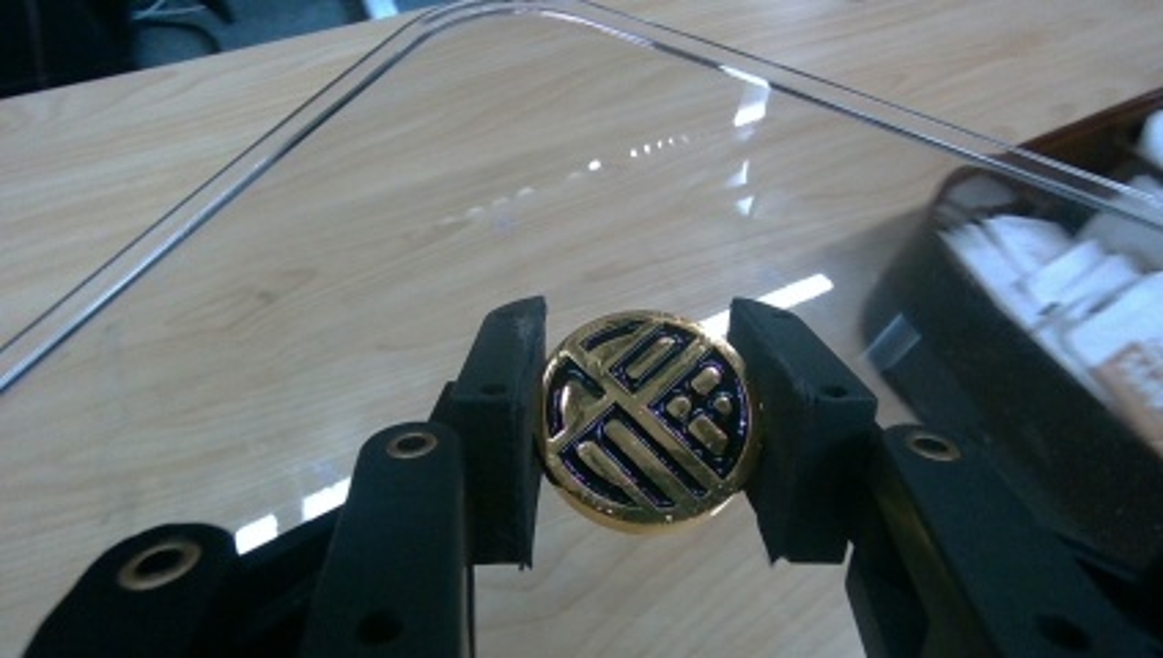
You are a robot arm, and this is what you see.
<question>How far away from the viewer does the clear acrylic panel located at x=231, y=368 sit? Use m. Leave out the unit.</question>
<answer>0.236</answer>
